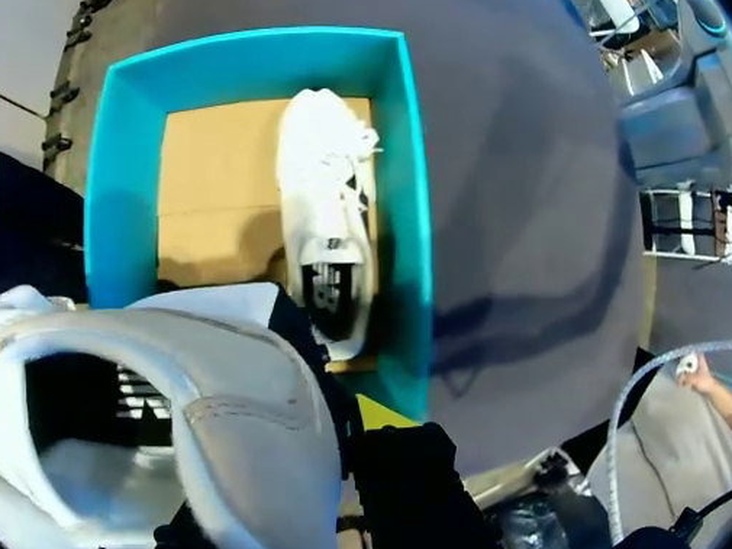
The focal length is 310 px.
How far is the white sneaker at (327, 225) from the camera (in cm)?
27.7
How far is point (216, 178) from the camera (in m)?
0.35
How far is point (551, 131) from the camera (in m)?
0.38
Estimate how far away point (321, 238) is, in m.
0.25
